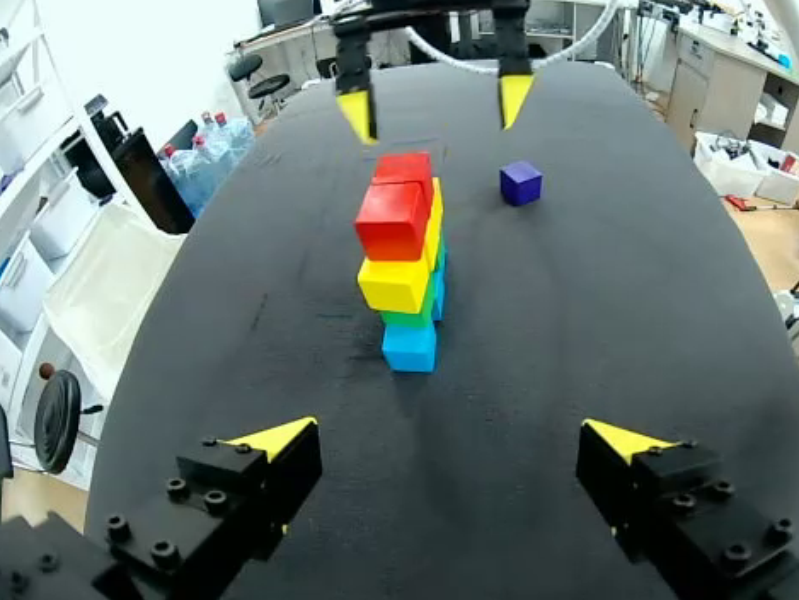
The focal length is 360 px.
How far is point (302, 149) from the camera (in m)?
0.480
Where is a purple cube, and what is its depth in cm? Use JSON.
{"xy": [520, 179], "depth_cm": 32.3}
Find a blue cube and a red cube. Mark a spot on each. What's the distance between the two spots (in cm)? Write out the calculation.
Blue cube: pixel (406, 345), depth ≈ 23.0 cm
Red cube: pixel (390, 222), depth ≈ 17.3 cm
Gap across the image ≈ 6.8 cm
Depth gap = 23.0 - 17.3 = 5.7 cm
Straight-line distance = sqrt(gap across the image^2 + depth gap^2) = sqrt(6.8^2 + 5.7^2) = 8.9 cm
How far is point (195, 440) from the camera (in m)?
0.223
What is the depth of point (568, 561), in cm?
16.1
